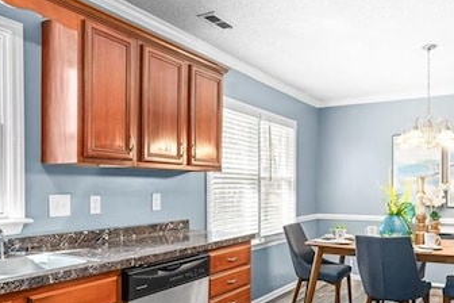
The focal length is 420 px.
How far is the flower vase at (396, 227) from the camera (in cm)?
356.8
